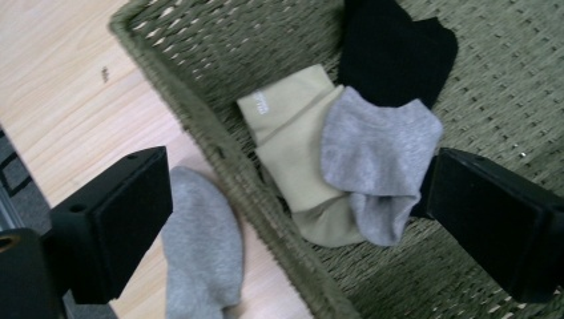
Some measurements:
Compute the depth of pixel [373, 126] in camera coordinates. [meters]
0.197 m
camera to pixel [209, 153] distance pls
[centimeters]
13.5 cm
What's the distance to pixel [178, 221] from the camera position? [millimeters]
240 mm
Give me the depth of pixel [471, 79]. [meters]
0.239 m
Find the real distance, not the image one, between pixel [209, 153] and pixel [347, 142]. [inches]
4.1 in
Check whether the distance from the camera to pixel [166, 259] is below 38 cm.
yep
